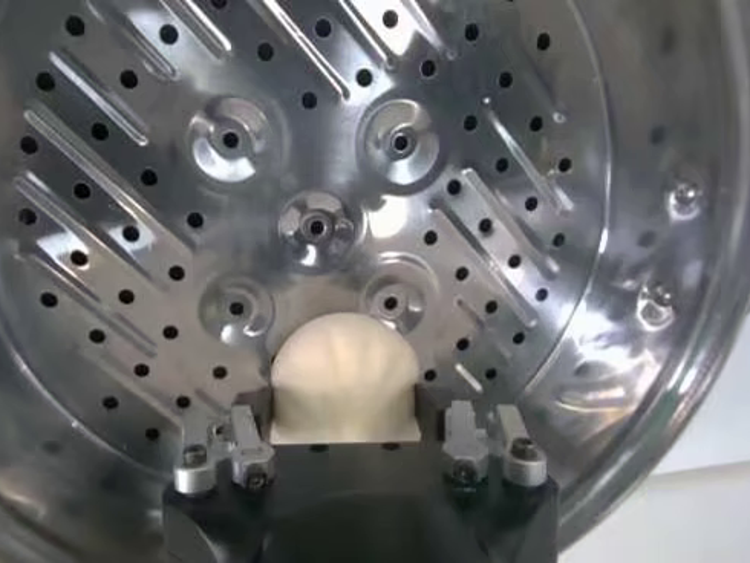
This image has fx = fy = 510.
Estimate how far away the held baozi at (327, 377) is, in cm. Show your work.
True span ≈ 6.9 cm
Edge pixels: (272, 379), (419, 376)
Span in pixels = sqrt((419 - 272)^2 + (379 - 376)^2) = 147 px
Depth = focal length * true span / span in pixels = 510 * 6.9 / 147 = 23.9 cm
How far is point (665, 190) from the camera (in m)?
0.216
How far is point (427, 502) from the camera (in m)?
0.144
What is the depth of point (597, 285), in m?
0.245
